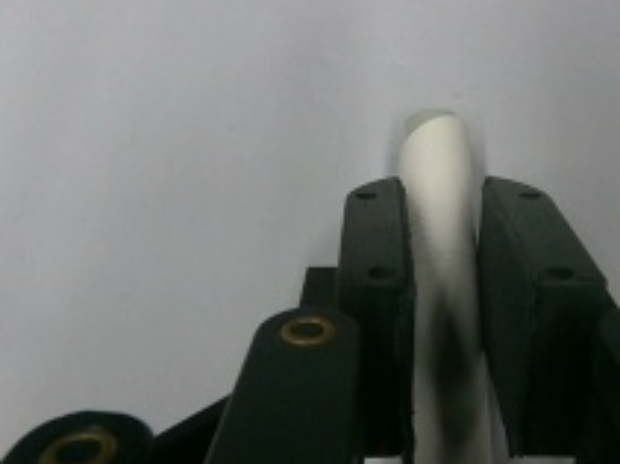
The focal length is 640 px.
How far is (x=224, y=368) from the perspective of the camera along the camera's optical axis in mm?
108

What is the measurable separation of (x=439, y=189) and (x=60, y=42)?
8.8cm

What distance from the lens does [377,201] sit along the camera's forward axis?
10.0 cm

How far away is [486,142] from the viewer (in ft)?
0.391

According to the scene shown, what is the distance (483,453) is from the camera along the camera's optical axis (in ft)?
0.280

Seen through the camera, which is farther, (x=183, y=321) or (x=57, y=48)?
(x=57, y=48)

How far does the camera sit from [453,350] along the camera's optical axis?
0.295 feet

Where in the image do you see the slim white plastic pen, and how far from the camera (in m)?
(442, 227), 0.098 m

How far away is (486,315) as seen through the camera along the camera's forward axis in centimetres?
9.1

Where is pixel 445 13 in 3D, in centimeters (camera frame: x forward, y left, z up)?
(13.3, -2.8, 4.6)

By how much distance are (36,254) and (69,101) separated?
3.2 cm

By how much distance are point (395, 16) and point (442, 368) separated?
0.078 metres

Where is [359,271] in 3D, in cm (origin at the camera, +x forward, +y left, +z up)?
(8.0, -0.6, -0.5)

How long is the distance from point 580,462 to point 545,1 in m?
0.096

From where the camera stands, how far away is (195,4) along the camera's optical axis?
14.1 centimetres

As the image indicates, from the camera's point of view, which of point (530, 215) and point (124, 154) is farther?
point (124, 154)

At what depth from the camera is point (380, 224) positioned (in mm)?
92

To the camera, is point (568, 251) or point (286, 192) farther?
point (286, 192)
